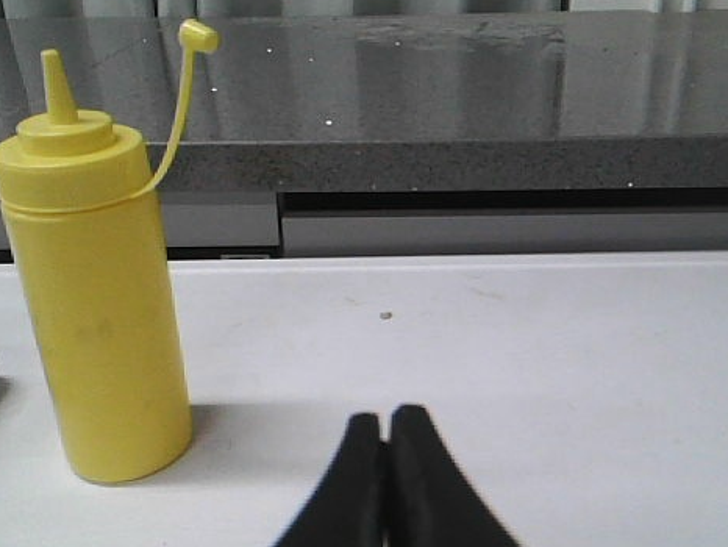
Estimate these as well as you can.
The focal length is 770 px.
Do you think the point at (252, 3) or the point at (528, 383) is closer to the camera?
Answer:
The point at (528, 383).
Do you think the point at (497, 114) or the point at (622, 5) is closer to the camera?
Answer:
The point at (497, 114).
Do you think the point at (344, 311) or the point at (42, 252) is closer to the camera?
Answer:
The point at (42, 252).
